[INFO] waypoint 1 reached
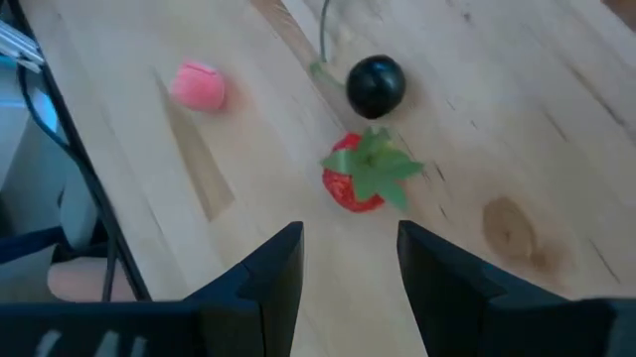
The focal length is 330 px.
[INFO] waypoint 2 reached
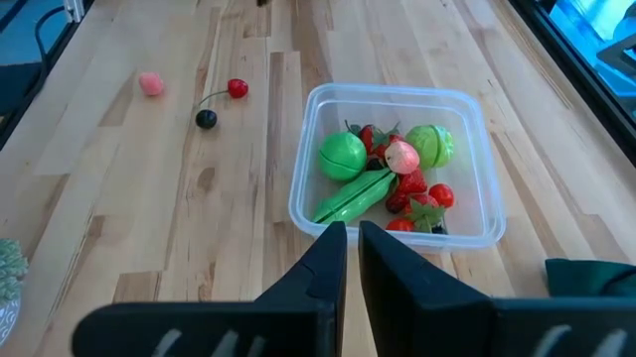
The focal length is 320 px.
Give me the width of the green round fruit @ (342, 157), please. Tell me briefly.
Somewhere near 5.3 cm.
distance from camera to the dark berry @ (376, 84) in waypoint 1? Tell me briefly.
12.2 cm, roughly.
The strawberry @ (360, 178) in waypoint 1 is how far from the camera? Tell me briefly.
Somewhere near 12.9 cm.
